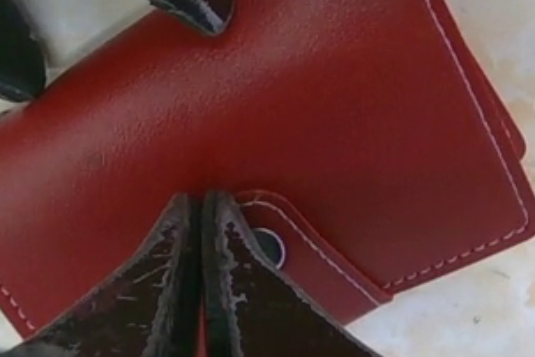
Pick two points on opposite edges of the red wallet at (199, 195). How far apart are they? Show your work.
Actual size ≈ 10.3 cm
Edges: (0, 306), (466, 47)
Size in the image = √((466 - 0)² + (306 - 47)²) = 533 px
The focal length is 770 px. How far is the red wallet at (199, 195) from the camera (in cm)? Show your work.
Depth = focal length × actual size / size in the image = 770 × 10.3 / 533 = 14.9 cm
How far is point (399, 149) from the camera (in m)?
0.146
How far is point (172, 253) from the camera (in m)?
0.109
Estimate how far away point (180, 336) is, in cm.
9.2
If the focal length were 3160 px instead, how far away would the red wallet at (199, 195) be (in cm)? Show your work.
Depth = focal length × actual size / size in the image = 3160 × 10.3 / 533 = 61.1 cm
